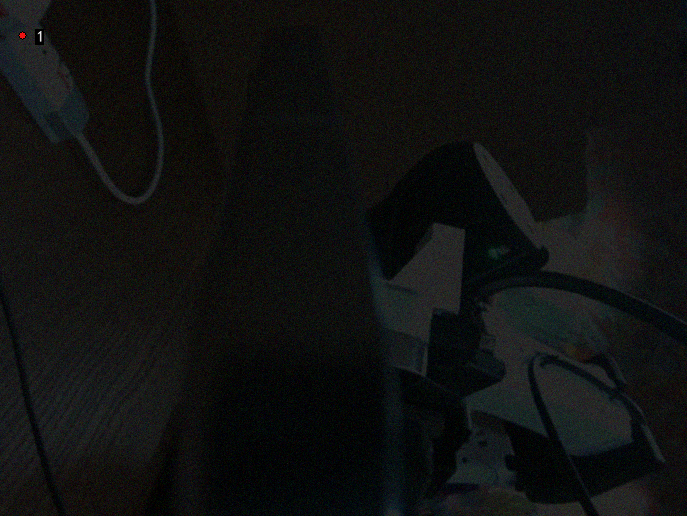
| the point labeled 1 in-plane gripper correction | Left by 220 mm / up by 50 mm. |
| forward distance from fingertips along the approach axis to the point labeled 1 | 360 mm. |
